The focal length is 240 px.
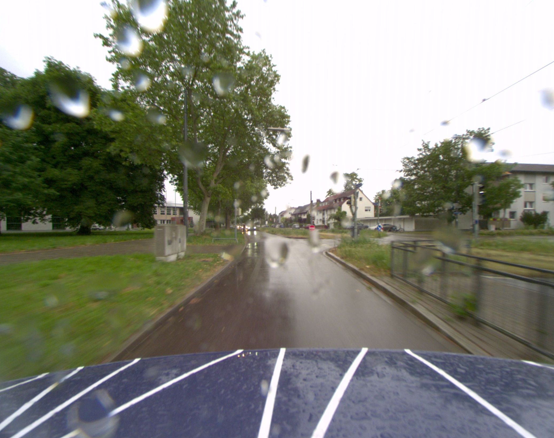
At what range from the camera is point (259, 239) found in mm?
26097

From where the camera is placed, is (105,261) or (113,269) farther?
(105,261)

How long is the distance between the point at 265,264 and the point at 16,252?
9964mm

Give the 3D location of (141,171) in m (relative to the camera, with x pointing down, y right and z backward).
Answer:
(-4.78, -13.83, -25.27)

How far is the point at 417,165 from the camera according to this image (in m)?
33.6

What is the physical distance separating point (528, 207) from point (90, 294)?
52.3m

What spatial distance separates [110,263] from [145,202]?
16.0 metres

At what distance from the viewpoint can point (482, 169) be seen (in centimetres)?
2600

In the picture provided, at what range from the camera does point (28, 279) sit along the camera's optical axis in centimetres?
592

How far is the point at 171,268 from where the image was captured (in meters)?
8.16

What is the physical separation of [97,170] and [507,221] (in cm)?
4863

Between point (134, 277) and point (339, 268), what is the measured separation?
6.55 metres

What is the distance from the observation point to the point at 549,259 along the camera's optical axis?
368 inches

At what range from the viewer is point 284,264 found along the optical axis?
32.7 ft

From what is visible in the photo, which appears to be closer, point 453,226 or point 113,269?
point 113,269

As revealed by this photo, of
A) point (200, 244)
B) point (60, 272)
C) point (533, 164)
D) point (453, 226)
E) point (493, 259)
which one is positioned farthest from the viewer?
point (533, 164)

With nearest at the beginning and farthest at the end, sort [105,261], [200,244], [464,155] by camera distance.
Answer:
[105,261], [200,244], [464,155]

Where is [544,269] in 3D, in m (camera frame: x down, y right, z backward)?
(1.61, 8.43, -7.37)

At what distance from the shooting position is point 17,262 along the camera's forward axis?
27.0 ft

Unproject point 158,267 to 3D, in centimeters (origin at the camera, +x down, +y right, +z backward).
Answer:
(163, -395, -813)

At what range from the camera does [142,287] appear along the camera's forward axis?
543cm

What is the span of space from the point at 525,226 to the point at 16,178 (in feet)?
155

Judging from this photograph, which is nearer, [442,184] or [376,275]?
[376,275]
